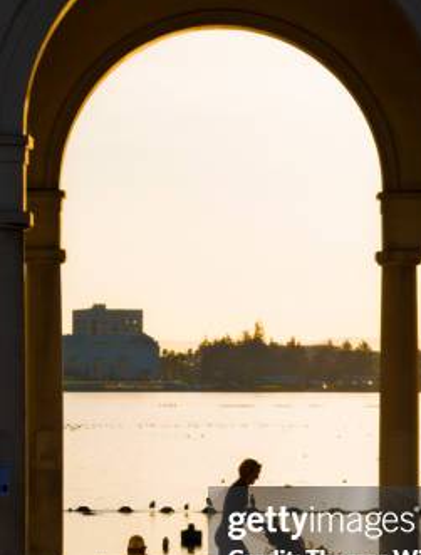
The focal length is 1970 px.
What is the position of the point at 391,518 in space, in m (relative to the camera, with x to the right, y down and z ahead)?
(2.65, 3.54, 28.79)

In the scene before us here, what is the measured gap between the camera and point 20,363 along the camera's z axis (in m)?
22.4

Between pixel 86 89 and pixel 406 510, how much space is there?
7.65 meters

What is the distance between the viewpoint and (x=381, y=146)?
94.4 ft

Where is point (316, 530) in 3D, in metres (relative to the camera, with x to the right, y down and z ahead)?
(2.24, 5.36, 41.59)

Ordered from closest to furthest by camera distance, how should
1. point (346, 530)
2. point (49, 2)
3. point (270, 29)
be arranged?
point (49, 2) < point (270, 29) < point (346, 530)

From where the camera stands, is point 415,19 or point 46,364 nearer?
point 415,19

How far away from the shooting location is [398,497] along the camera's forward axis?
28908 millimetres

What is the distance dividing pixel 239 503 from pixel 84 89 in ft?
21.8

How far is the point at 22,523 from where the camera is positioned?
73.3 feet

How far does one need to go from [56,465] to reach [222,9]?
23.2 feet

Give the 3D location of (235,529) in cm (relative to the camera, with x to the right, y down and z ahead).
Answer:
(33, 327, 2553)

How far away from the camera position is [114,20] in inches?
1116

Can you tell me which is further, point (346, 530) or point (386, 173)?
point (346, 530)

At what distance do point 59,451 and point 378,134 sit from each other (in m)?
6.61

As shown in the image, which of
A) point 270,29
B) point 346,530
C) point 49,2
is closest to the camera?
point 49,2

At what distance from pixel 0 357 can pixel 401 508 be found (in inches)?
343

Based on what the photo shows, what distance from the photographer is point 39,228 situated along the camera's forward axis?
28.7 metres

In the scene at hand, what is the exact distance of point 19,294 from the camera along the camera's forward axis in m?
22.3

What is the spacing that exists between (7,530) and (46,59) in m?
8.79

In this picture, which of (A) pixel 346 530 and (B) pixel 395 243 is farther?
(A) pixel 346 530

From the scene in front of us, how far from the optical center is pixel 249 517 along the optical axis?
25.6 metres

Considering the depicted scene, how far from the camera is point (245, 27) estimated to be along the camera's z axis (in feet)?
93.1
